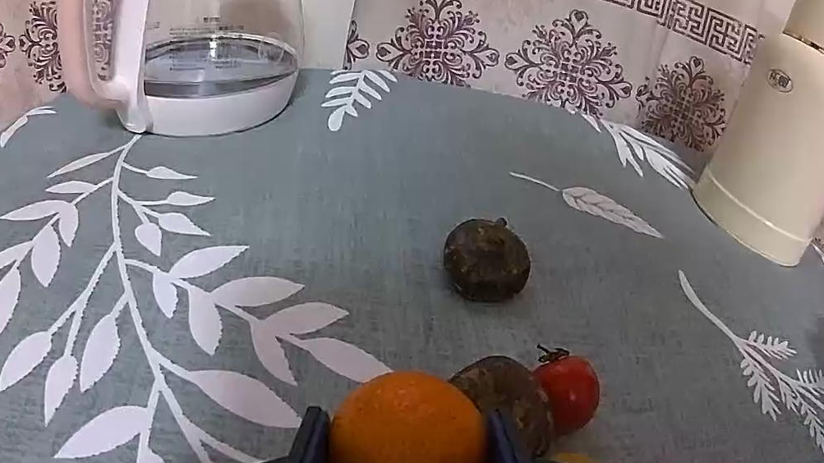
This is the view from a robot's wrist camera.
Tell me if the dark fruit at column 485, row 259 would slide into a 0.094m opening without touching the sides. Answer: yes
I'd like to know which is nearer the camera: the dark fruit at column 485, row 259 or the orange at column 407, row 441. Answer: the orange
